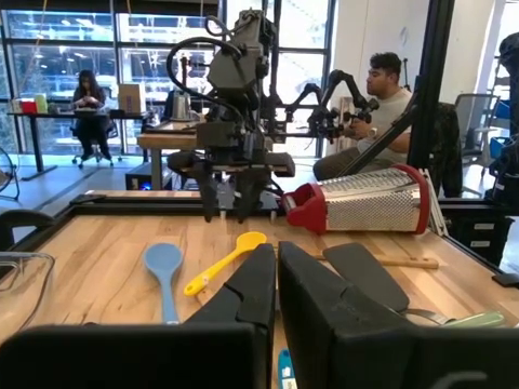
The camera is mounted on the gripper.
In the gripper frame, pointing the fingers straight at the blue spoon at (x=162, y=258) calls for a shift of 5 in left and 8 in down.
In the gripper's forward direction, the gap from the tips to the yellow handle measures 12 in.
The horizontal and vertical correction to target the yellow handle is 3 in left and 8 in down.
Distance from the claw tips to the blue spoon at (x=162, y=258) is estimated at 17 in.
